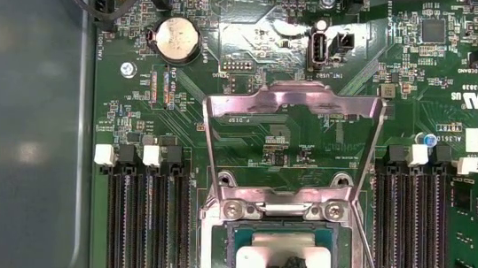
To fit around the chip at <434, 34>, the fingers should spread 1 cm.
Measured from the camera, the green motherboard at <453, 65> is 17 cm away.
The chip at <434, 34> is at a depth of 17 cm.
